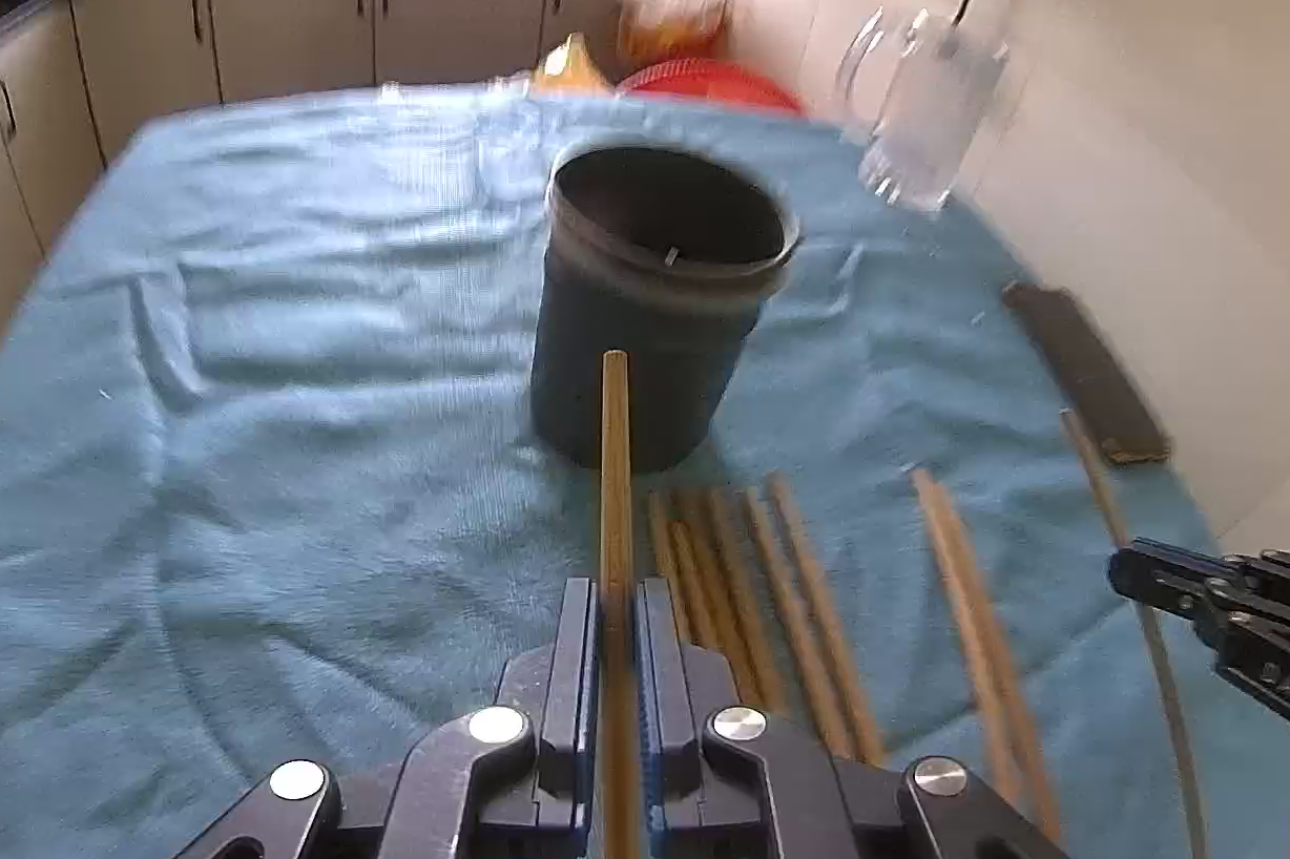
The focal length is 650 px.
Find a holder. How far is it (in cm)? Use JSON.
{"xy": [661, 304], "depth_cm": 18.3}
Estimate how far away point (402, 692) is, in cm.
18.1
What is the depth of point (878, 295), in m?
0.362
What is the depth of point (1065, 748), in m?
0.192
